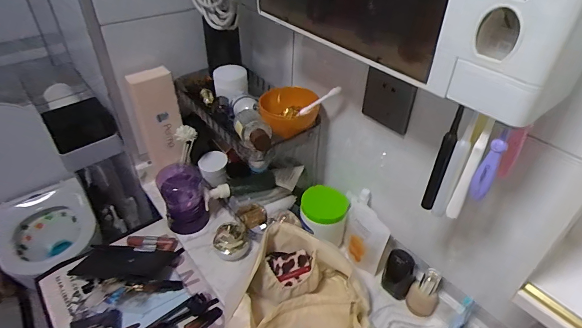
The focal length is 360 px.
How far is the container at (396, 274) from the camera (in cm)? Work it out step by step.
Edge pixels: (398, 248), (398, 300)
Physical span: about 9.3 cm
Span in pixels = 300 - 248 = 52 px
Depth = focal length * physical span / span in pixels = 360 * 9.3 / 52 = 64.4 cm
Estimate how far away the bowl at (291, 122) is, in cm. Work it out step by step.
Edge pixels: (258, 110), (319, 110)
Physical span: about 11.1 cm
Span in pixels = 319 - 258 = 61 px
Depth = focal length * physical span / span in pixels = 360 * 11.1 / 61 = 65.5 cm
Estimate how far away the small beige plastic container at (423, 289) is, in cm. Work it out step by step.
Edge pixels: (436, 270), (414, 314)
Physical span: about 8.6 cm
Span in pixels = sqrt((436 - 414)^2 + (314 - 270)^2) = 49 px
Depth = focal length * physical span / span in pixels = 360 * 8.6 / 49 = 63.2 cm
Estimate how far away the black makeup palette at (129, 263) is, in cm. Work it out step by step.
Edge pixels: (68, 274), (177, 254)
Physical span: about 22.5 cm
Span in pixels = sqrt((177 - 68)^2 + (274 - 254)^2) = 111 px
Depth = focal length * physical span / span in pixels = 360 * 22.5 / 111 = 73.0 cm
